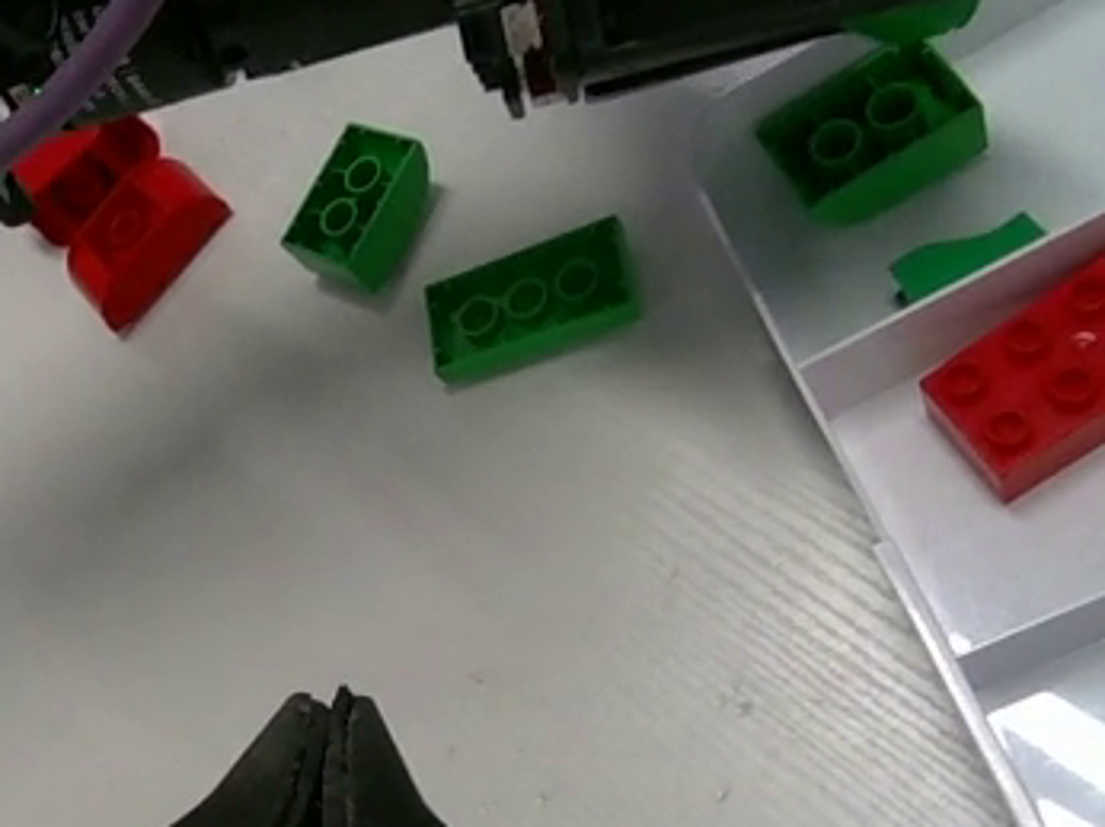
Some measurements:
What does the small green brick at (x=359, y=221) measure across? It measures about 40 mm.
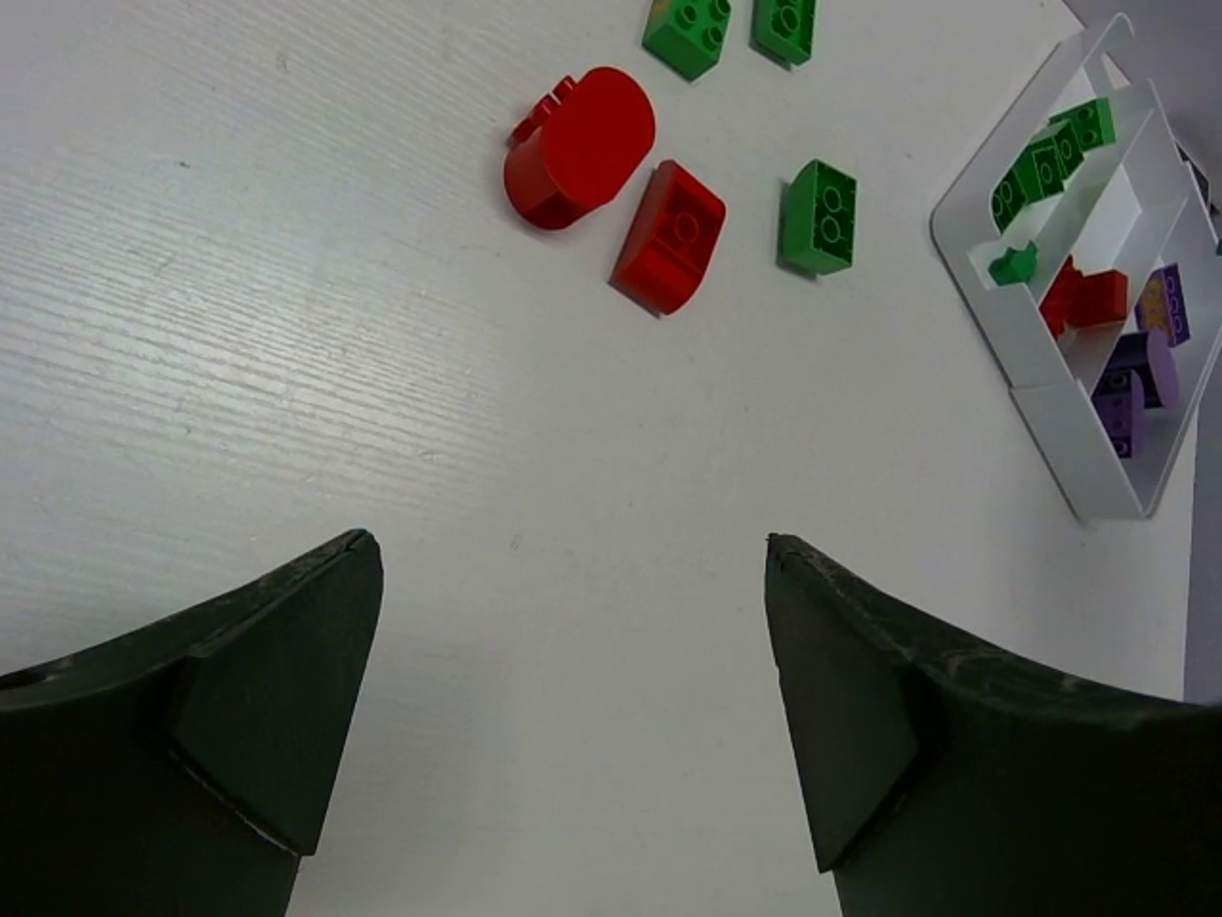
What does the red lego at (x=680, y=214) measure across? It measures about 38 mm.
